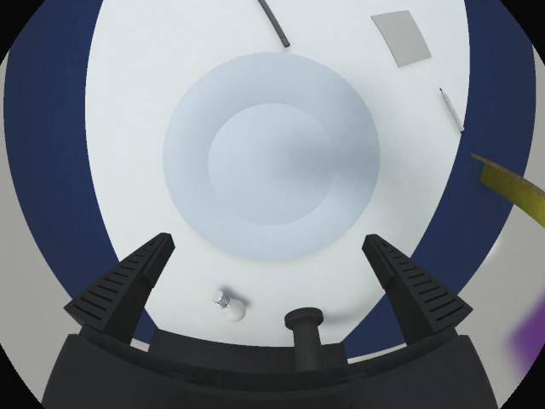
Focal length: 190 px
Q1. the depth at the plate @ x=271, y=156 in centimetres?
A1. 21

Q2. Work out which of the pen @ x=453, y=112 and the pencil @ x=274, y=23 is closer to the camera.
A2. pencil

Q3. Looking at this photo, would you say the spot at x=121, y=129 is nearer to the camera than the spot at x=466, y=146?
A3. Yes.

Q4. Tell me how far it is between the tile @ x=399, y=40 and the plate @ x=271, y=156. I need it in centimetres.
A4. 24

